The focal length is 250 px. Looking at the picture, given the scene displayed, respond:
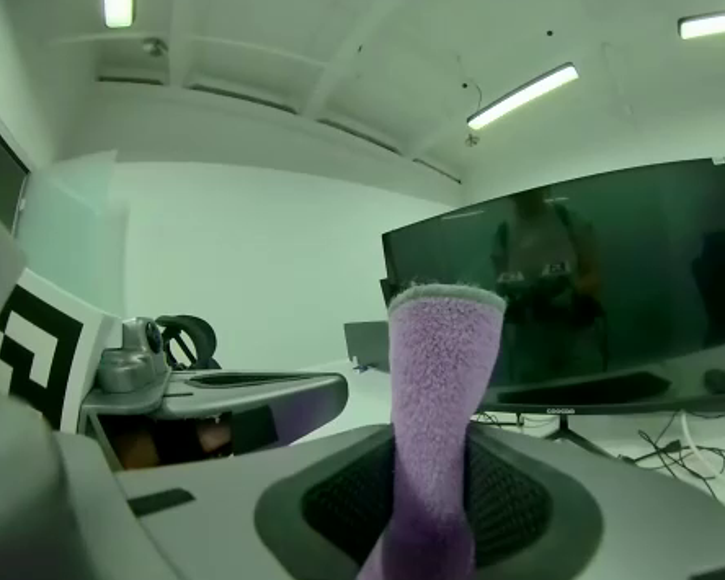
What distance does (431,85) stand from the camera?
7.357 feet

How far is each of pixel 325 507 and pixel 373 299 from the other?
2571 mm

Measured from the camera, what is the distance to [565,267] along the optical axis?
272 millimetres

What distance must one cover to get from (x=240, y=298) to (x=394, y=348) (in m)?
2.199

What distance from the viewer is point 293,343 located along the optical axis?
217.2cm

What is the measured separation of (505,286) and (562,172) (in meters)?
3.277

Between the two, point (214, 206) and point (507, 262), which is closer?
point (507, 262)

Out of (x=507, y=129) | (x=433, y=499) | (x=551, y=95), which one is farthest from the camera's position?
(x=507, y=129)

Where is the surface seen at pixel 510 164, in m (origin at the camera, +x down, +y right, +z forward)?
(-1.869, 2.012, 2.897)

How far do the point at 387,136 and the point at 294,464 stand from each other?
3.780 metres

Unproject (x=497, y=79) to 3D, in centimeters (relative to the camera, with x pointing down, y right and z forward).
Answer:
(-233.7, 128.5, 193.8)

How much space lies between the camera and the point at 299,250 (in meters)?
2.361

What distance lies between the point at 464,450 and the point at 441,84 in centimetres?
324.7

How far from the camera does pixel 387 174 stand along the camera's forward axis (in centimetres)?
308.2

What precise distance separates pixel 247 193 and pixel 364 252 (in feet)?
4.221

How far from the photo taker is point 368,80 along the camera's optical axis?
2281 mm

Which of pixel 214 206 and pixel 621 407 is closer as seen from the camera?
pixel 621 407

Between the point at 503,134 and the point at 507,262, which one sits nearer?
the point at 507,262

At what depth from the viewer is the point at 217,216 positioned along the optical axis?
2.070m

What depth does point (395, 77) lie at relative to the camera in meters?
2.202

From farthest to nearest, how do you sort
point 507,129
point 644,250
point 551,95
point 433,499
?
1. point 507,129
2. point 551,95
3. point 644,250
4. point 433,499

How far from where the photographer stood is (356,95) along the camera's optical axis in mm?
2507

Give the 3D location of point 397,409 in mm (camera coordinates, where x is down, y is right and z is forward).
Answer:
(51, 13, 97)
